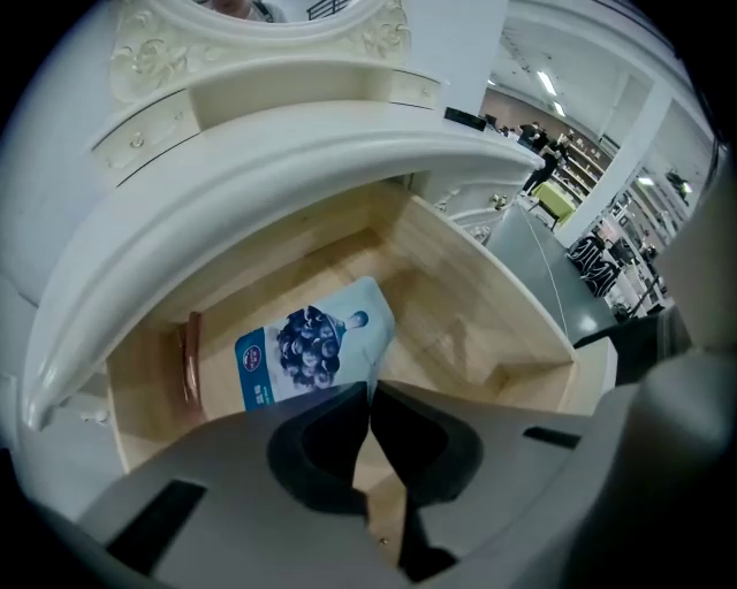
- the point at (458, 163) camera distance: 12.8 cm
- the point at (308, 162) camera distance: 6.3 cm
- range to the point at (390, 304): 17.8 cm
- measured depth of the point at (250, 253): 15.2 cm
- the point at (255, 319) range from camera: 15.8 cm
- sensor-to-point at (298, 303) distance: 17.1 cm
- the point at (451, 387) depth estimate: 14.2 cm
